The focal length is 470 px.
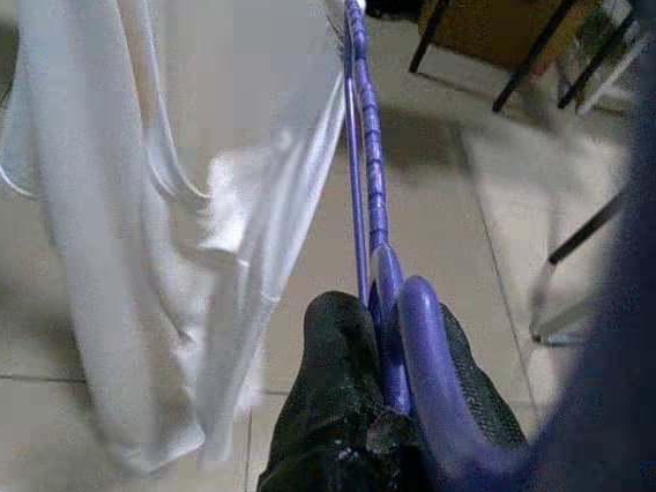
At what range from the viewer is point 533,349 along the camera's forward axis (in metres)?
0.999

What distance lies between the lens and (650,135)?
0.048 metres

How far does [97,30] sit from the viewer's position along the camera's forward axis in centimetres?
24.8

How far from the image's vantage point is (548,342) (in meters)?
1.020

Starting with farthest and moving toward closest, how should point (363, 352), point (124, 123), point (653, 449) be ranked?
1. point (124, 123)
2. point (363, 352)
3. point (653, 449)

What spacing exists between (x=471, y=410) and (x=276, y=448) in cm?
2.8

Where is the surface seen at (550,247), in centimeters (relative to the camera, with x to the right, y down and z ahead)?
(57.5, 0.5, 116.9)

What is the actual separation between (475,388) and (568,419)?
13 millimetres

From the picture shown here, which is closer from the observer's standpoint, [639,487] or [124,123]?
[639,487]

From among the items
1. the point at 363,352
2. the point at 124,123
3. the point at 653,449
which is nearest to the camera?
the point at 653,449

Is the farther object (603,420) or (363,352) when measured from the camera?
(363,352)

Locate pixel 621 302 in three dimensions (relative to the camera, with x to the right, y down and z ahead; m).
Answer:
(0.031, 0.006, 0.048)

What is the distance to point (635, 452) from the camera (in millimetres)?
45

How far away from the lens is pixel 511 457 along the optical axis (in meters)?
0.057

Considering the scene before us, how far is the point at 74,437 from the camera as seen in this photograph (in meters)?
0.686

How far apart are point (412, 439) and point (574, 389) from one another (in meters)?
0.021

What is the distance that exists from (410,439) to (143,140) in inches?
11.12

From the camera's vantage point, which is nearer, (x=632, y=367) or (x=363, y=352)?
(x=632, y=367)

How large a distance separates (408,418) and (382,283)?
0.106 feet

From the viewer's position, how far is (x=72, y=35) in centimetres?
25.1

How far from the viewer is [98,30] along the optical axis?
24.8 centimetres

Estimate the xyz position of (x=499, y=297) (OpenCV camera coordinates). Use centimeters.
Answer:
(39.4, 11.8, 104.3)

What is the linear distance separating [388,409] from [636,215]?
39 mm
